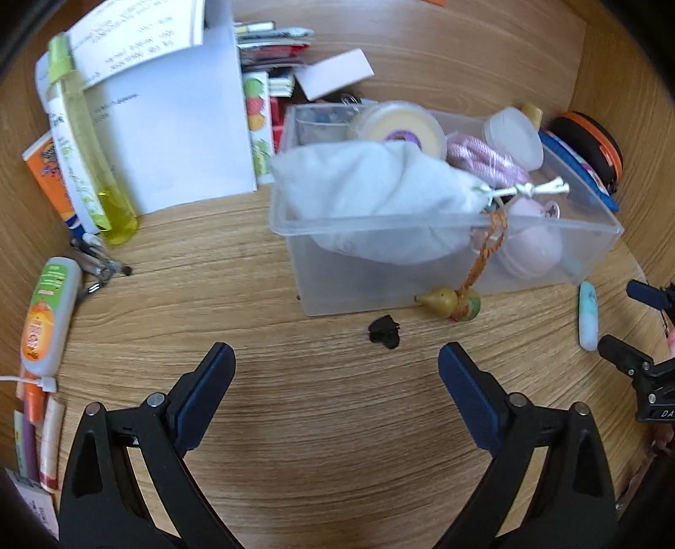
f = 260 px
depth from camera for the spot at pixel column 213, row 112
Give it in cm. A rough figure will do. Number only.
16
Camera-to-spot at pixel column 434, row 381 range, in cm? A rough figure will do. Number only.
13
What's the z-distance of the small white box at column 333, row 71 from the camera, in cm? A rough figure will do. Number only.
19
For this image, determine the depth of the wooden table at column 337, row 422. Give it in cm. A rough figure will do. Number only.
11
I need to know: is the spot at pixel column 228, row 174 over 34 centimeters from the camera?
Nope.
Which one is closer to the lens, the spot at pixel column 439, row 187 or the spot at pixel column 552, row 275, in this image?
spot at pixel column 439, row 187
